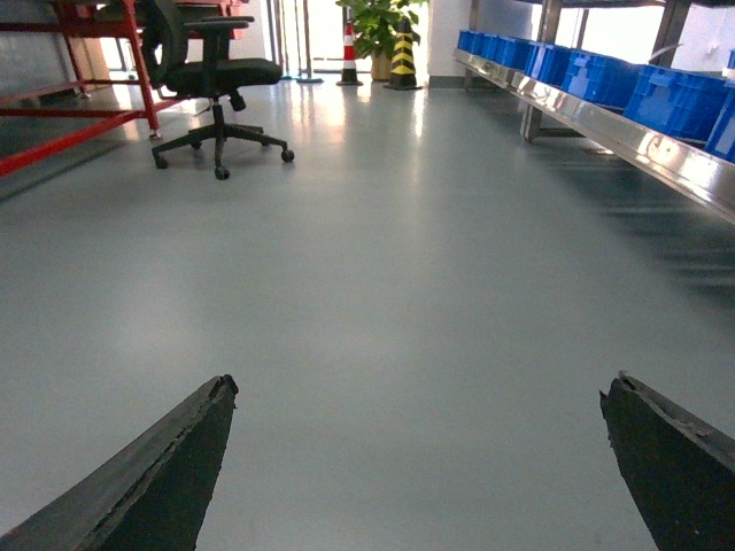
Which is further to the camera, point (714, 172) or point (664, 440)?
point (714, 172)

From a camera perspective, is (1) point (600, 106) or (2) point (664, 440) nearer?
(2) point (664, 440)

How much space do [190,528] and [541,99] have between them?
2.22 m

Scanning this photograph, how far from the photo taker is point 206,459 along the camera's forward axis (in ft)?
0.29

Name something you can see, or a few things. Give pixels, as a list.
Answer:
- plant [373,17]

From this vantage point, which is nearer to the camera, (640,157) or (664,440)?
(664,440)

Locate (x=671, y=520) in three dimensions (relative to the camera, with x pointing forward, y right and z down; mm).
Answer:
(80, 52, 41)

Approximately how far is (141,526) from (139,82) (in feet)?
9.83

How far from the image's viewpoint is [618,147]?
137.7 centimetres

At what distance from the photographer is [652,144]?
121.4 cm

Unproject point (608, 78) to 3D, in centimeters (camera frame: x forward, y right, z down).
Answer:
(156.1, 80.2, -71.8)

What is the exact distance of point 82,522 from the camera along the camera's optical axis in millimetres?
62

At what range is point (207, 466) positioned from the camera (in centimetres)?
8.9

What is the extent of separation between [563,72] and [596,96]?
0.44m

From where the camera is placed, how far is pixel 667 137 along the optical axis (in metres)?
1.16

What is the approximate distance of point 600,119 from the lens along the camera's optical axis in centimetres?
148.3

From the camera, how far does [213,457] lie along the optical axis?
0.297 feet

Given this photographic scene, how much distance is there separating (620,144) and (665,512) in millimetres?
1527
